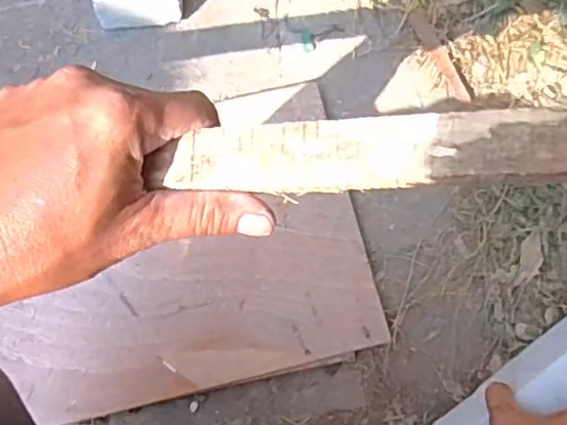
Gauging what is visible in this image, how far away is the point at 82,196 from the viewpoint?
0.238 metres

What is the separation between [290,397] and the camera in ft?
2.096

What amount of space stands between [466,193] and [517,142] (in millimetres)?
446

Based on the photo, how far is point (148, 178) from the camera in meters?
0.272

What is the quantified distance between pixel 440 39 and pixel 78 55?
0.421 meters

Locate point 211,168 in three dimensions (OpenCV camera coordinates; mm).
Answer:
(-32, -19, 273)

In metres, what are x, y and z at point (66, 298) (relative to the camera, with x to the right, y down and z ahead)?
(-0.225, 0.089, 0.638)

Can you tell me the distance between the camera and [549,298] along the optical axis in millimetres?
668

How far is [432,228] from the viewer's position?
67.9cm

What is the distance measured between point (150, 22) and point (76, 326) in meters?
0.356

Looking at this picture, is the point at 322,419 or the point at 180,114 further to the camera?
the point at 322,419

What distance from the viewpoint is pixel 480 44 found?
735 mm

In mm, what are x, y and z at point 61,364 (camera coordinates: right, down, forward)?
(-224, 152, 620)

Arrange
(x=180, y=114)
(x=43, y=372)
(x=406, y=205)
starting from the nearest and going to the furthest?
(x=180, y=114) → (x=43, y=372) → (x=406, y=205)

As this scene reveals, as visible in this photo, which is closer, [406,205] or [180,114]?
[180,114]

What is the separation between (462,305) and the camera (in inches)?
26.17

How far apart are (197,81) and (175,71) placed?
0.030 metres

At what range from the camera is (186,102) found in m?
0.273

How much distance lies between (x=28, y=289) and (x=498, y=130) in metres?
0.196

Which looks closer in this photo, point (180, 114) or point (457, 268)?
point (180, 114)

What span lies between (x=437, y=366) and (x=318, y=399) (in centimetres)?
12.9

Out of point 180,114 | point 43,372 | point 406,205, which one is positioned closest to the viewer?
point 180,114

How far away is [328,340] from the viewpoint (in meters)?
0.637
